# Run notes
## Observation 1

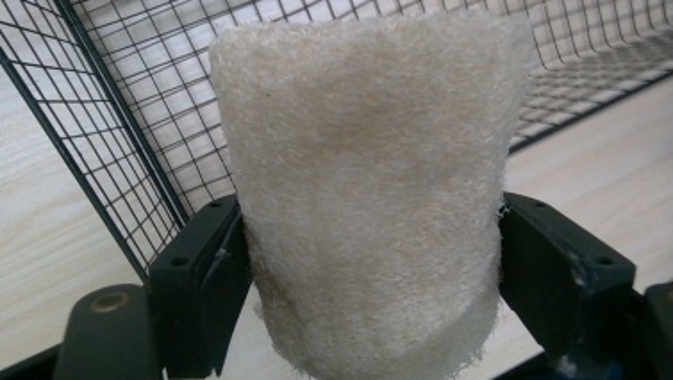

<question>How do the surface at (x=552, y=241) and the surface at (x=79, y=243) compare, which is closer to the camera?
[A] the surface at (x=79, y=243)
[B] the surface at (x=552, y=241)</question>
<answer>B</answer>
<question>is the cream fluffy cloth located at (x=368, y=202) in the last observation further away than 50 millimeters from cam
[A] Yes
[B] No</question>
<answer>A</answer>
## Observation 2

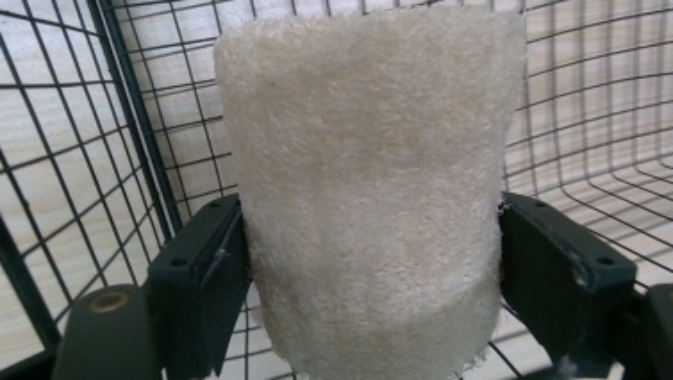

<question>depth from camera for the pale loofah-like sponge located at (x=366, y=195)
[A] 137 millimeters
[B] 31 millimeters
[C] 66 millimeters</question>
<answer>C</answer>
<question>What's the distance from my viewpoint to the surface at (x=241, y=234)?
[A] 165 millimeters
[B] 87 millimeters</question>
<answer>B</answer>
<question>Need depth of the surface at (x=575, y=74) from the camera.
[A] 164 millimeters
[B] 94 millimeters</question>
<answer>A</answer>
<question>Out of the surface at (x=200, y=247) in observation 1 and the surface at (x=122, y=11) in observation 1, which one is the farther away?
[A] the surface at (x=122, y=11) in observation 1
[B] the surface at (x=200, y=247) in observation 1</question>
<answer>A</answer>
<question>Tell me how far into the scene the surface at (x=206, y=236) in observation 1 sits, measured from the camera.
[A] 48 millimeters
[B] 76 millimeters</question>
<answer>B</answer>
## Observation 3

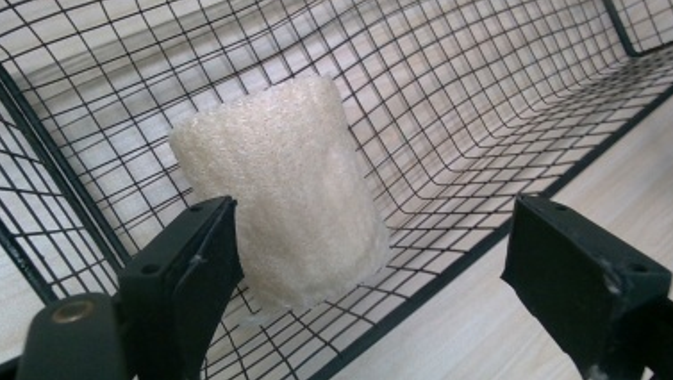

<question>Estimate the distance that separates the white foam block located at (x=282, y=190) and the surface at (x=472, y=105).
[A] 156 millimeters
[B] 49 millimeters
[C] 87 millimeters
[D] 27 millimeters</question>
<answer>A</answer>
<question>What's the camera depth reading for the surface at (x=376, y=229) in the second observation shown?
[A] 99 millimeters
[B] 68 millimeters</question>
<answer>B</answer>
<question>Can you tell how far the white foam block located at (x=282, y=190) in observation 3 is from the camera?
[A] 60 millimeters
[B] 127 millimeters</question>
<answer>B</answer>
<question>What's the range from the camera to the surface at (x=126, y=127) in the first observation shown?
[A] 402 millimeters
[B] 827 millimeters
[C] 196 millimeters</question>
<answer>C</answer>
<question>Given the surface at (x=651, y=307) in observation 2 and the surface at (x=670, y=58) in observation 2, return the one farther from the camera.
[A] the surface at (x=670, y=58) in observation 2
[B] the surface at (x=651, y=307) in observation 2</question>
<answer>A</answer>
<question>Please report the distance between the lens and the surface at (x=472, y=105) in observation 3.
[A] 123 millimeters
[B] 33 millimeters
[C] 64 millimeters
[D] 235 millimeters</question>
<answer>D</answer>
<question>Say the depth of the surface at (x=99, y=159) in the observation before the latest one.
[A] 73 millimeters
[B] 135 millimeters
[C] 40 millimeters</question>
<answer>B</answer>
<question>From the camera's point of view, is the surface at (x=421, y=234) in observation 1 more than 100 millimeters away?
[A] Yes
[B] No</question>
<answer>B</answer>
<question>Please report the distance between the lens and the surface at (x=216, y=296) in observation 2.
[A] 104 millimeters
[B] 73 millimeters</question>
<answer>B</answer>
